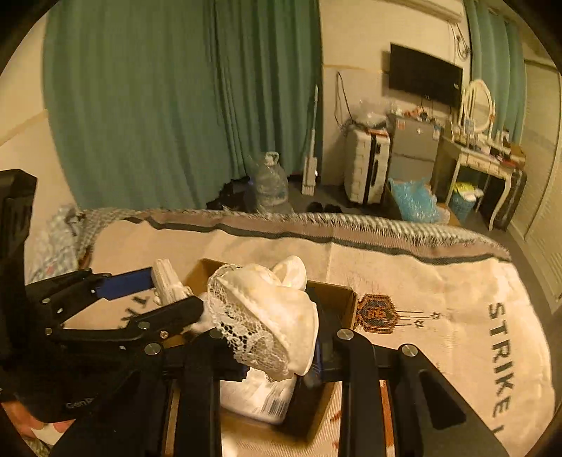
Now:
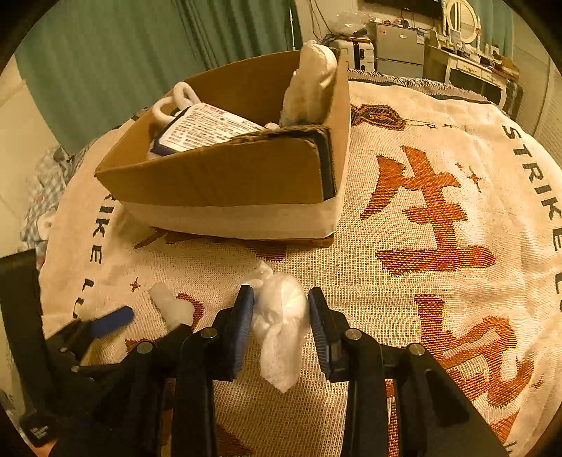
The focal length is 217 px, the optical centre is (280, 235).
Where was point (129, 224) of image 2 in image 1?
hidden
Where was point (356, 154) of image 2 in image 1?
hidden
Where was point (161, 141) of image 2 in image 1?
hidden
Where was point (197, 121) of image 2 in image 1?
hidden
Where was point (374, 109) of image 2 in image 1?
[374, 301]
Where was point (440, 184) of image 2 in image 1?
hidden
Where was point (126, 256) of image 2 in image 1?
hidden
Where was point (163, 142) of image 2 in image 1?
hidden
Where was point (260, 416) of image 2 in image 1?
out of view
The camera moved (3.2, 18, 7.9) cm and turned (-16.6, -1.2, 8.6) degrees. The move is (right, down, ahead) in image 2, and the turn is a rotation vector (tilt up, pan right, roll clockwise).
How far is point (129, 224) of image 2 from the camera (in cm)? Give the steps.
In image 1: hidden, so can't triangulate
Depth ≈ 24.6 cm
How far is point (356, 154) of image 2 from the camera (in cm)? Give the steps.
In image 1: hidden, so can't triangulate
Depth ≈ 22.4 cm
